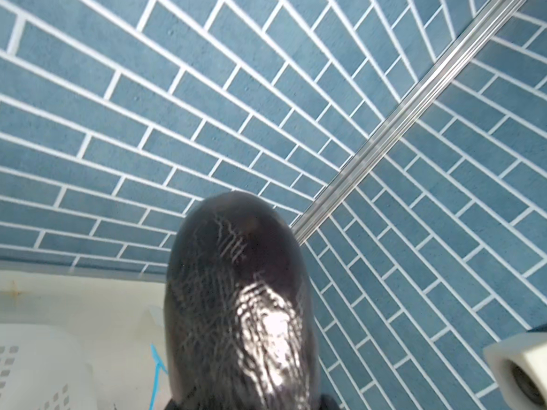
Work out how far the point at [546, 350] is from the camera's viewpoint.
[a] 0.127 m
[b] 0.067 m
a
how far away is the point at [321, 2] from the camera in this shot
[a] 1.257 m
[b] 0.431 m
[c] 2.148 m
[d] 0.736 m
b
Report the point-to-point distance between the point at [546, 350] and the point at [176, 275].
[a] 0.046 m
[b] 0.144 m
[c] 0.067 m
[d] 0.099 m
b
